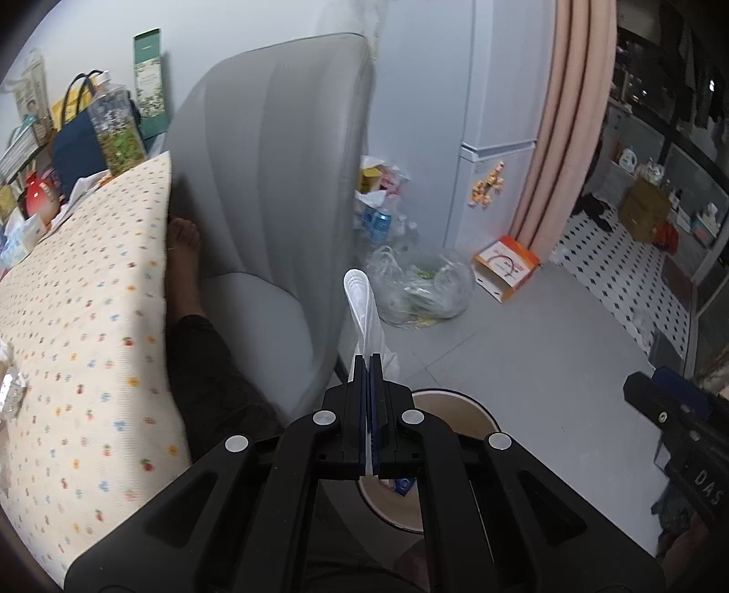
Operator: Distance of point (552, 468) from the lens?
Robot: I'd estimate 62.0 cm.
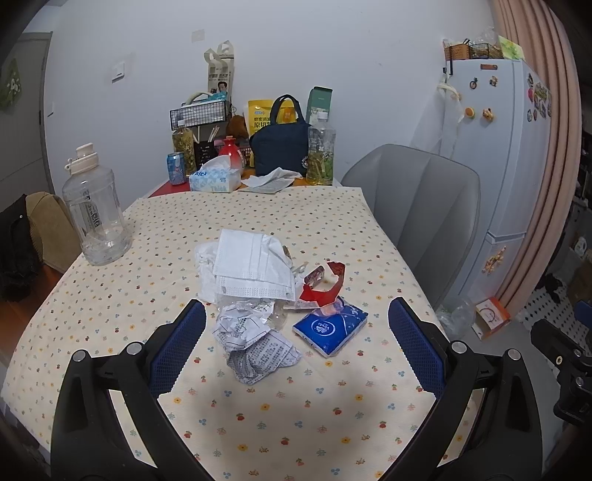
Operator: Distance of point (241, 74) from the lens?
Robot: I'd estimate 83.4 cm.
